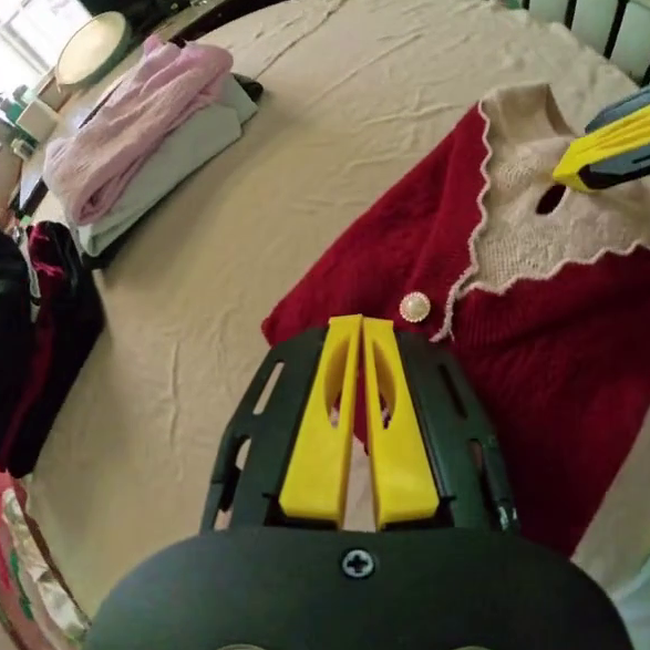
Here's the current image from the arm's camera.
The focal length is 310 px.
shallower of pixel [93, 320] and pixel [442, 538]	pixel [442, 538]
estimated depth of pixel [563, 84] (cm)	25.9
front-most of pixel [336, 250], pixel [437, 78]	pixel [336, 250]
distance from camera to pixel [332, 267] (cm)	25.5
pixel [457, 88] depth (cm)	30.3
